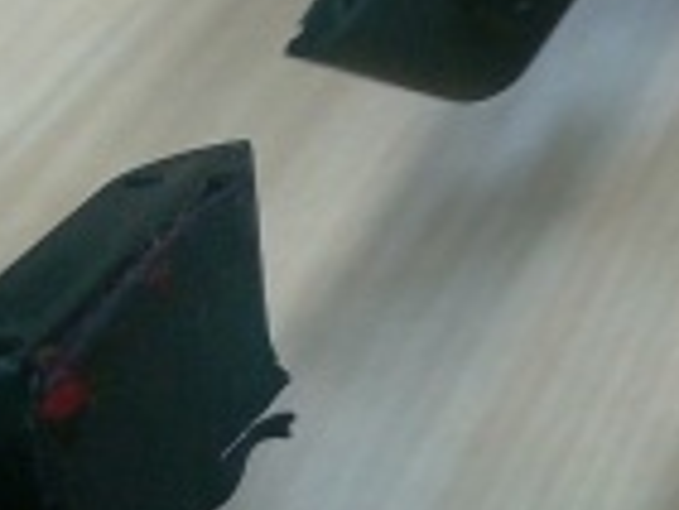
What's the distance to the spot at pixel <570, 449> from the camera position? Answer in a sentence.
I'd say 7.7 inches.
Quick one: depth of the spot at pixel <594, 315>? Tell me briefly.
Approximately 8.1 inches.
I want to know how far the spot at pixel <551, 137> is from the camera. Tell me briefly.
Looks like 8.8 inches.
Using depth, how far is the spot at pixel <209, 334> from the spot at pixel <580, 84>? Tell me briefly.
Around 6.0 inches, point to point.
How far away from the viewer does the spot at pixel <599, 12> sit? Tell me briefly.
Depth: 9.1 inches.
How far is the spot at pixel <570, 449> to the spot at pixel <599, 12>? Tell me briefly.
3.9 inches or so.
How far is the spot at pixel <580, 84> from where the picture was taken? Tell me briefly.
Approximately 8.9 inches.
